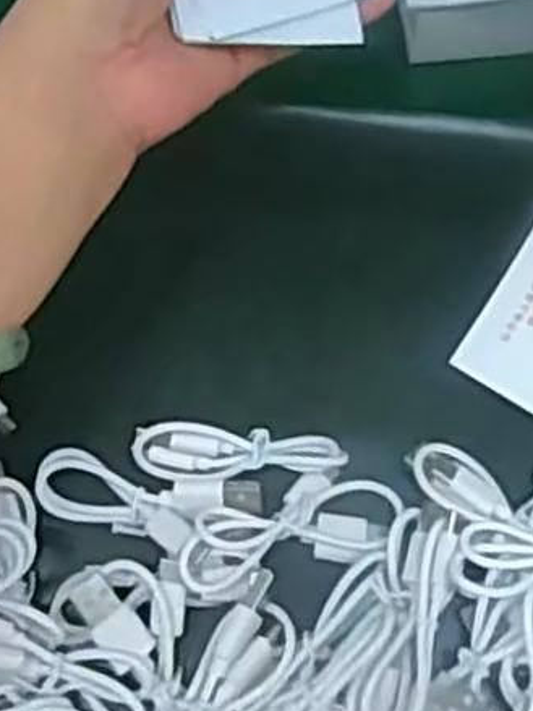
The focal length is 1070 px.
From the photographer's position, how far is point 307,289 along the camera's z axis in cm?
39.6

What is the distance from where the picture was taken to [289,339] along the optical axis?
39.3 cm

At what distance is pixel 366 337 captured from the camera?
1.286 ft

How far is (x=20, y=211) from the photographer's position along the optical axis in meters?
0.295

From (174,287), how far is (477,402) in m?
0.115

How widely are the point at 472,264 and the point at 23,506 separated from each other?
0.178 m

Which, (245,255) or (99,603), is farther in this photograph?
(245,255)

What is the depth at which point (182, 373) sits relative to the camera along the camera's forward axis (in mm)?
388

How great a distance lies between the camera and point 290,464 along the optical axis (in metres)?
0.367

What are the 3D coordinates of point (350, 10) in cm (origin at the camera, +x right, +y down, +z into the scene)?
(2.9, -11.7, 35.2)

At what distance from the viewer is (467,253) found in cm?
39.1

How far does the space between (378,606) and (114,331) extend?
0.130 m

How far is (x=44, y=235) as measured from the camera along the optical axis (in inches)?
11.94

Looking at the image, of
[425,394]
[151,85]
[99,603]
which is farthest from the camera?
[425,394]

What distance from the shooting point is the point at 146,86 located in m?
0.311

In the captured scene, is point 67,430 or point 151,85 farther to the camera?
point 67,430

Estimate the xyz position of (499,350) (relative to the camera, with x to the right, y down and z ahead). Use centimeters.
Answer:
(8.2, -0.2, 38.2)

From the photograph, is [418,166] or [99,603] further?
[418,166]

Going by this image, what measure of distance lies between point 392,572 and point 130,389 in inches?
4.29

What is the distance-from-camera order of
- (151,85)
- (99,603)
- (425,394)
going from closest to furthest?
1. (151,85)
2. (99,603)
3. (425,394)

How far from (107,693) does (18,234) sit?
5.72 inches

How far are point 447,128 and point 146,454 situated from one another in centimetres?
16.8

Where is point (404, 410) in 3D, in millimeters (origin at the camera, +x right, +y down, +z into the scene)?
(48, 18, 383)
